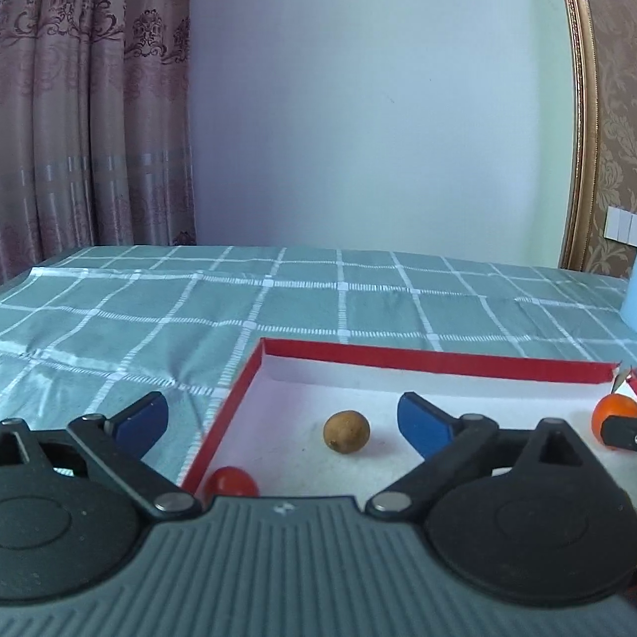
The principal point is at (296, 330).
Please provide the camera-relative position of the brown longan as an (x, y, z) triple in inches, using the convention x forward, y right, z up.
(7.8, 1.4, -2.8)

